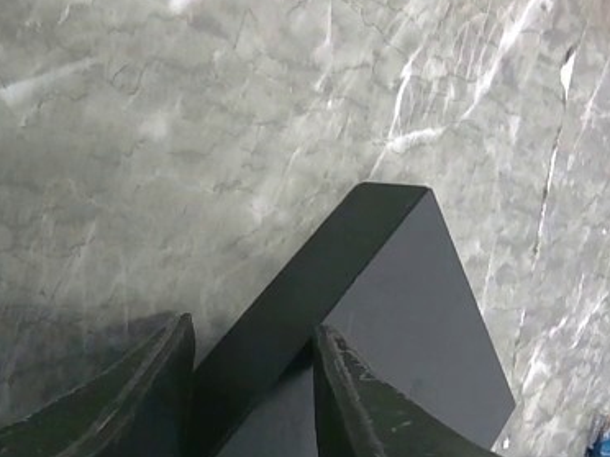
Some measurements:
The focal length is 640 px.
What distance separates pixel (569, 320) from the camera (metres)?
0.310 m

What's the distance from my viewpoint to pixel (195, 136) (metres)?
0.152 m

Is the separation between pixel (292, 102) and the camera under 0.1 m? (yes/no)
no

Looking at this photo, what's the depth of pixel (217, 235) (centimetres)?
15.9 cm

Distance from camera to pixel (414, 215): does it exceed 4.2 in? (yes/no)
yes

